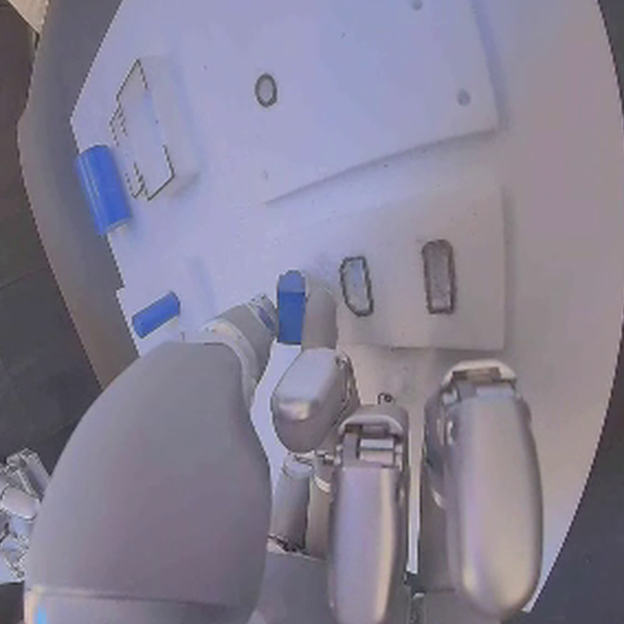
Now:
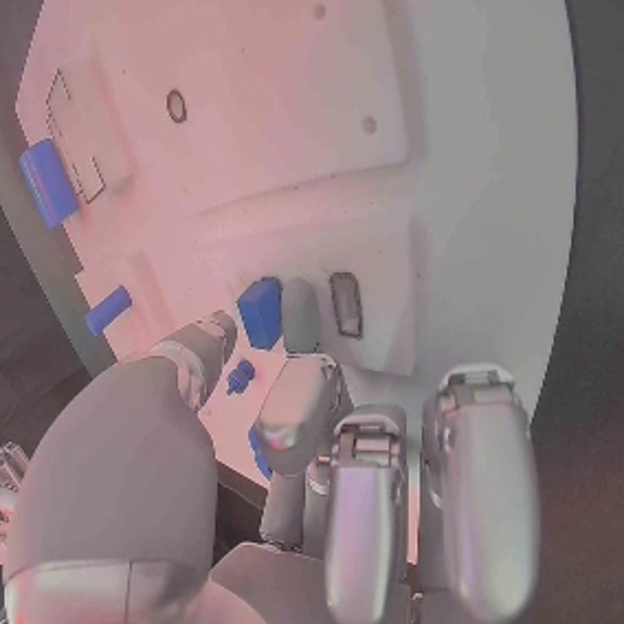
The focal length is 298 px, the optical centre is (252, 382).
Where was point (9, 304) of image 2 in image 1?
[35, 335]
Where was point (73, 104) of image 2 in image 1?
[148, 92]
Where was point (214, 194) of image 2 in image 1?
[299, 174]
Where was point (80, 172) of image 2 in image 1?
[143, 169]
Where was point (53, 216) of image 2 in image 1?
[104, 220]
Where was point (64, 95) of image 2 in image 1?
[139, 83]
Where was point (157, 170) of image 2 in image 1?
[232, 159]
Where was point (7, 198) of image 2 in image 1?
[46, 221]
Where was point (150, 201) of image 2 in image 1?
[218, 194]
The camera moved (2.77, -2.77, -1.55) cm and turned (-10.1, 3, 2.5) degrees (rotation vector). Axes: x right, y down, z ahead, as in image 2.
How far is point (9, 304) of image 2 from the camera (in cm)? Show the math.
Same point in image 1: (35, 335)
Lens distortion: too large to triangulate
Depth ≈ 78.9 cm
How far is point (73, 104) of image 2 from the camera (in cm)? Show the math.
Same point in image 1: (148, 92)
Lens distortion: too large to triangulate
Depth ≈ 12.2 cm
